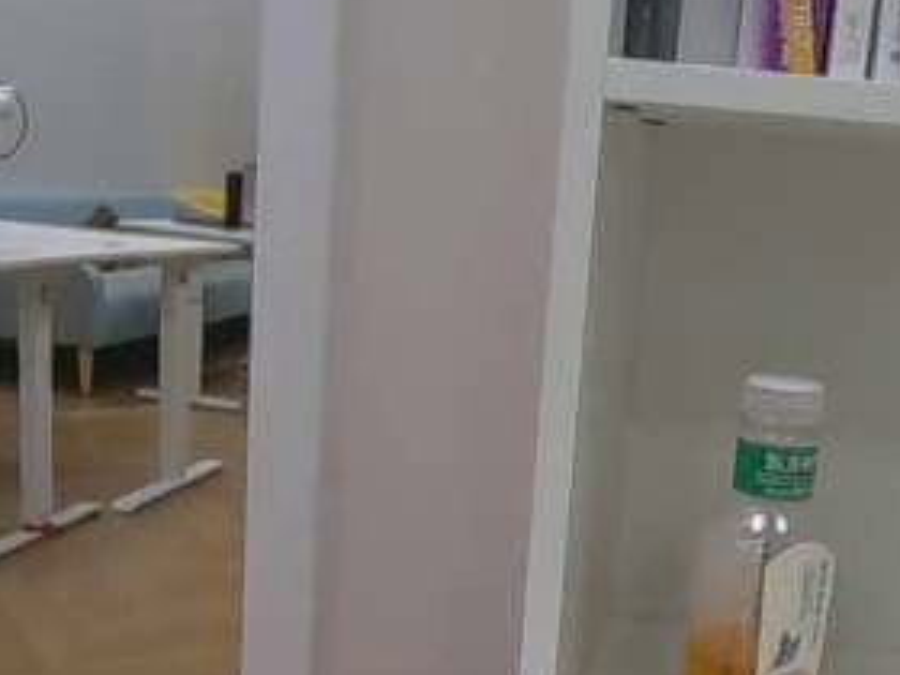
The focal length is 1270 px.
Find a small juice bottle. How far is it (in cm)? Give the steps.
Position in the image: (760, 573)
Opposite edges: (694, 572), (832, 588)
Apparent span = √((832 - 694)² + (588 - 572)²) = 139 px
Real span ≈ 6.9 cm
Distance = focal length · real span / apparent span = 1270 · 6.9 / 139 = 63.0 cm
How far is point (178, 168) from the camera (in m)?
6.27
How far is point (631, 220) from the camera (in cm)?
71.9
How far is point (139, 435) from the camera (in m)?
4.42
